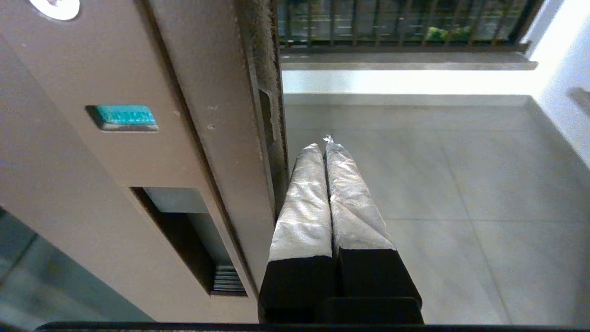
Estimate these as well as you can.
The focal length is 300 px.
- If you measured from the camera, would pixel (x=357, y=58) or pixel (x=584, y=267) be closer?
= pixel (x=584, y=267)
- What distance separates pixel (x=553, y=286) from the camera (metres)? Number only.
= 1.10
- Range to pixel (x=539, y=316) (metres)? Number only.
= 1.04
